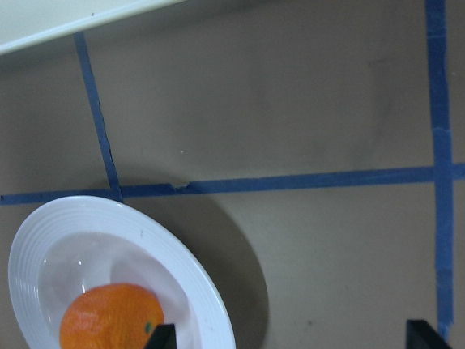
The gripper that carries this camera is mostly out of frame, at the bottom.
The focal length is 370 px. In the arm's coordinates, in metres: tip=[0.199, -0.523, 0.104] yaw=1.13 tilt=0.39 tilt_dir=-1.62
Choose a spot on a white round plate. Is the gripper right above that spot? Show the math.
White round plate: at (79, 243)
Where the gripper would land: (334, 243)
Error right in the picture ≈ -0.208 m
Error up in the picture ≈ -0.016 m
Picture right, in the arm's axes = (cos(yaw), sin(yaw)) = (cos(1.13), sin(1.13)) = (0.427, 0.904)
Picture up, in the arm's axes = (-sin(yaw), cos(yaw)) = (-0.904, 0.427)
Move = error right * picture right + error up * picture up = -0.208 * (0.427, 0.904) + (-0.016) * (-0.904, 0.427) = (-0.074, -0.195) m
Target = tip + move = (0.199, -0.523) + (-0.074, -0.195) = (0.125, -0.718) m
Distance to move = sqrt((-0.074)^2 + (-0.195)^2) = 0.209 m
Lined up (within 0.02 m)? 0.209 >= 0.02, so no
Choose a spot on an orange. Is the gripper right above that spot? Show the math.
Orange: at (108, 323)
Where the gripper would land: (334, 243)
Error right in the picture ≈ -0.154 m
Error up in the picture ≈ -0.060 m
Picture right, in the arm's axes = (cos(yaw), sin(yaw)) = (cos(1.13), sin(1.13)) = (0.427, 0.904)
Picture up, in the arm's axes = (-sin(yaw), cos(yaw)) = (-0.904, 0.427)
Move = error right * picture right + error up * picture up = -0.154 * (0.427, 0.904) + (-0.060) * (-0.904, 0.427) = (-0.012, -0.165) m
Target = tip + move = (0.199, -0.523) + (-0.012, -0.165) = (0.187, -0.688) m
Distance to move = sqrt((-0.012)^2 + (-0.165)^2) = 0.165 m
Lined up (within 0.02 m)? 0.165 >= 0.02, so no
